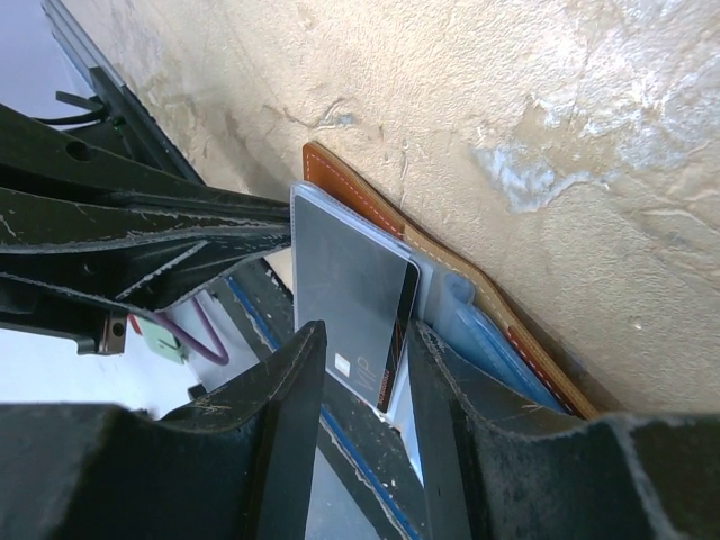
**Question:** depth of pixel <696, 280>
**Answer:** 7.7 centimetres.

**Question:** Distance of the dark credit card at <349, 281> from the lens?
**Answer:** 15.7 centimetres.

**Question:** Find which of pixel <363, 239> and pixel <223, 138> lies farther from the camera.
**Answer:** Pixel <223, 138>.

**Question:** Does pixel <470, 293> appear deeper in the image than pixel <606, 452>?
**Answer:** Yes.

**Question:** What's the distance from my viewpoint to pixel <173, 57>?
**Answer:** 24.2 centimetres.

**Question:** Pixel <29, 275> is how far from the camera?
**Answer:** 14.5 centimetres.

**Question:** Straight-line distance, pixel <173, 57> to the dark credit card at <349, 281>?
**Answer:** 18.0 centimetres.

